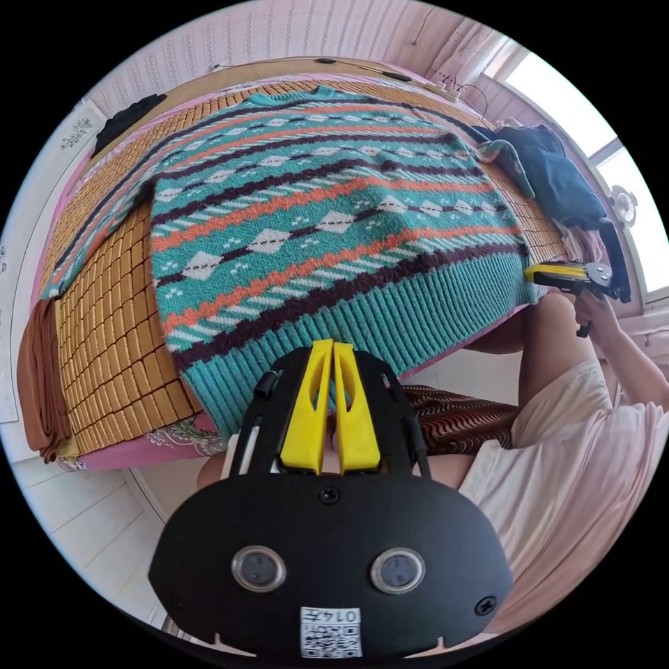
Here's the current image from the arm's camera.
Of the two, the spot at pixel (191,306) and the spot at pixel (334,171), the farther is the spot at pixel (334,171).
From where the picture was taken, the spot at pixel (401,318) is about 17.6cm away.
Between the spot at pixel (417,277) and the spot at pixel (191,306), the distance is 21.2cm.
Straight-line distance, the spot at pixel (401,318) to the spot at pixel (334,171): 18.8cm.
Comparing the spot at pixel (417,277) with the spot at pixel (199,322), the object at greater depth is the spot at pixel (417,277).
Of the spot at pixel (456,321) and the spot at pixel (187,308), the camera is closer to the spot at pixel (187,308).
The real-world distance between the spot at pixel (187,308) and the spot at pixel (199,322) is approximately 1.8cm.
